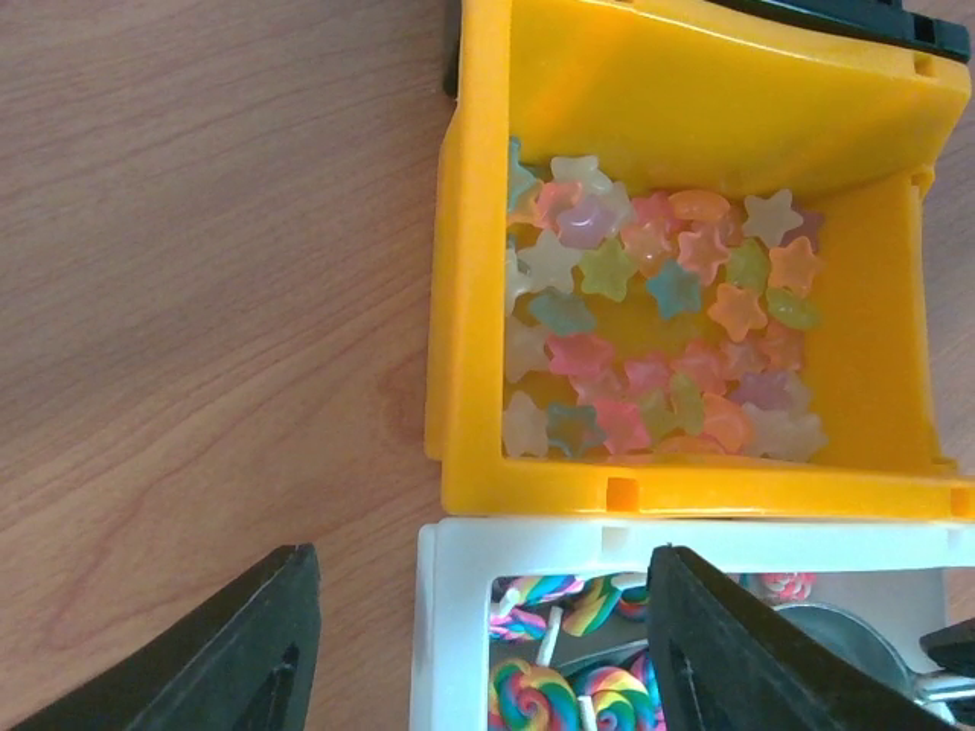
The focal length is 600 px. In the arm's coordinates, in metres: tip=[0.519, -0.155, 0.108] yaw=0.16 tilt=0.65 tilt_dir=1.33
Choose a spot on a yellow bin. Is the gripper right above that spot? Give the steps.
Yellow bin: pixel (689, 92)
Going straight down, the gripper lands at: (467, 570)
Gap right in the picture ≈ 0.069 m
Gap up in the picture ≈ 0.121 m
Picture right, in the arm's axes = (cos(yaw), sin(yaw)) = (cos(0.16), sin(0.16)) = (0.987, 0.159)
Picture up, in the arm's axes = (-sin(yaw), cos(yaw)) = (-0.159, 0.987)
Move = gap right × picture right + gap up × picture up = 0.069 × (0.987, 0.159) + 0.121 × (-0.159, 0.987) = (0.049, 0.130) m
Target = tip + move = (0.519, -0.155) + (0.049, 0.130) = (0.568, -0.025) m
Length of the move = √(0.049² + 0.130²) = 0.139 m
Lined up (within 0.02 m)? 0.139 ≥ 0.02, so no
